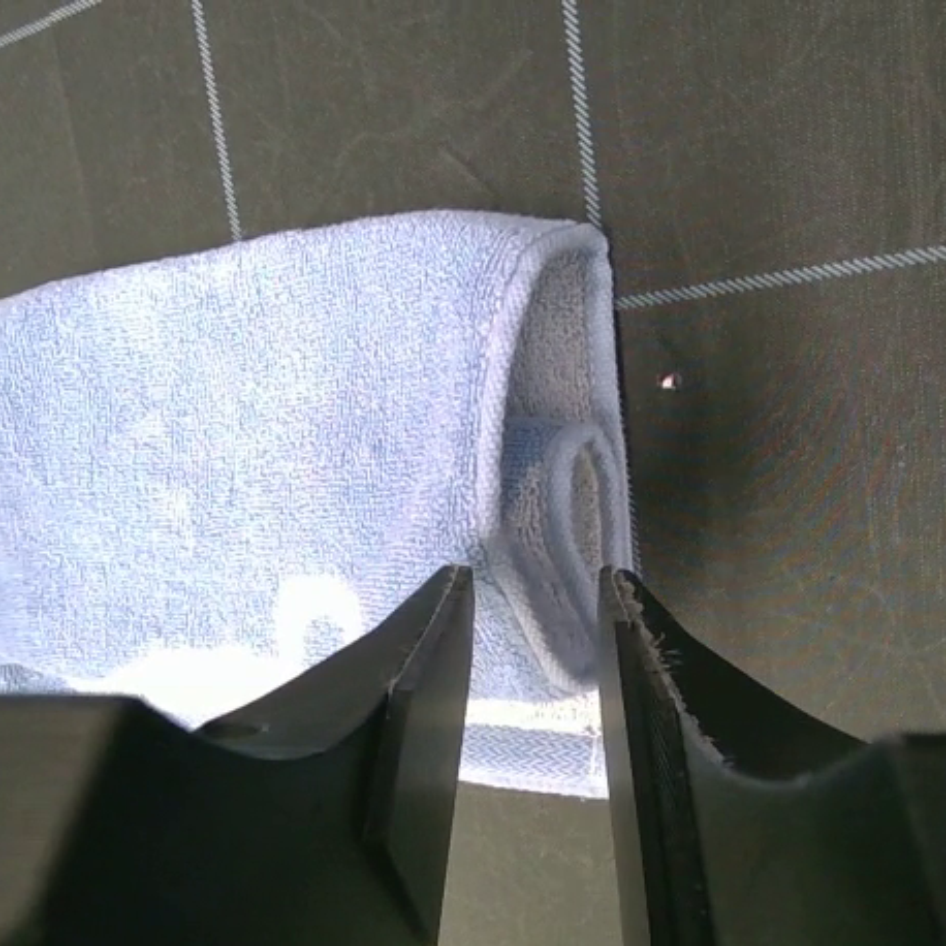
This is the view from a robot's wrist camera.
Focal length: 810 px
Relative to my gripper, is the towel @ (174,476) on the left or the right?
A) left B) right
A) left
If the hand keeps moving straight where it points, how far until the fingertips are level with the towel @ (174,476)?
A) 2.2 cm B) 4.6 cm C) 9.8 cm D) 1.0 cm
B) 4.6 cm
